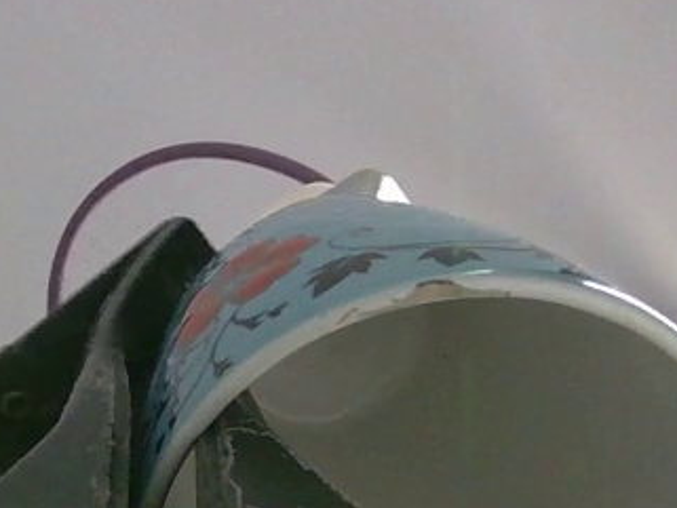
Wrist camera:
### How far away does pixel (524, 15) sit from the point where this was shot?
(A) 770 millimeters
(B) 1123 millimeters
A

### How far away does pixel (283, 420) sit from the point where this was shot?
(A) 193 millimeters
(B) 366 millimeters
A

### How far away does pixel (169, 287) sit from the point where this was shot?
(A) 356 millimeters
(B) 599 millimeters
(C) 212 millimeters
C

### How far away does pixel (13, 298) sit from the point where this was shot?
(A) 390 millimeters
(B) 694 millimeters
B

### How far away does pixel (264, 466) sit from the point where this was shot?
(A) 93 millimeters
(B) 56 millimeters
A

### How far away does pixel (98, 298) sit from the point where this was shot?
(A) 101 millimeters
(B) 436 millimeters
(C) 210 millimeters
C

